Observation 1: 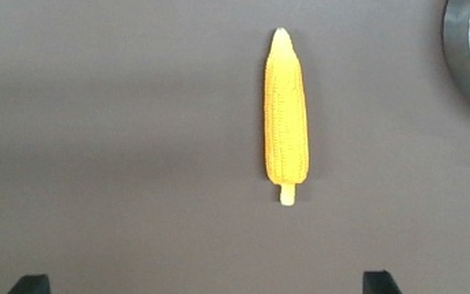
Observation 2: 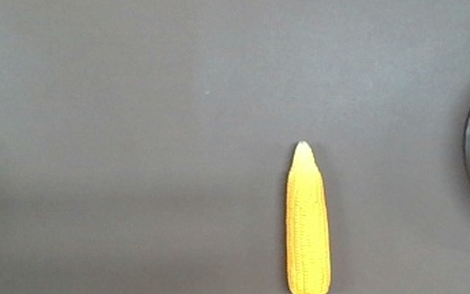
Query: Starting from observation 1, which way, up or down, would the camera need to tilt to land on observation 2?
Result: up
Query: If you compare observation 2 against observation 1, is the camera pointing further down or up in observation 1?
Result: down
